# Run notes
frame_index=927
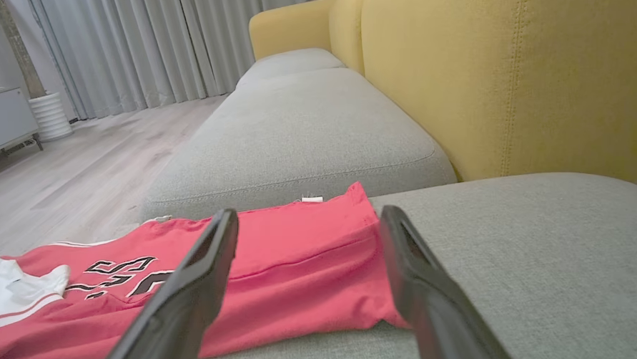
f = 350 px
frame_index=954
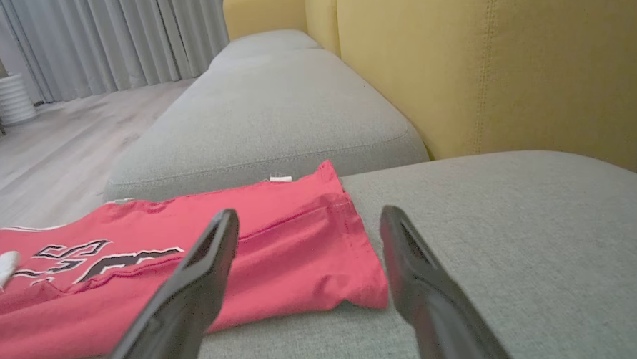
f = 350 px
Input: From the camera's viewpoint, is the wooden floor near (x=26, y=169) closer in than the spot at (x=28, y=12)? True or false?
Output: true
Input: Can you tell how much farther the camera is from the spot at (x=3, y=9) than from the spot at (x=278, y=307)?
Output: 2.71 meters
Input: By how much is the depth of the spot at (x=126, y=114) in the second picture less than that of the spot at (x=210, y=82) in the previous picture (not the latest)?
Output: 1.05 meters
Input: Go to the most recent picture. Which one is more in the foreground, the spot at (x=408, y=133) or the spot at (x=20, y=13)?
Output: the spot at (x=408, y=133)
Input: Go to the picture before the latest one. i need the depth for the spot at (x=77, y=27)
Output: 3.19 meters
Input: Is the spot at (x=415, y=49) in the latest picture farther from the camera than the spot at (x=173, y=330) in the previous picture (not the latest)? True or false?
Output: true
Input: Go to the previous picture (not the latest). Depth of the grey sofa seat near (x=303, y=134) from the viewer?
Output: 0.67 meters
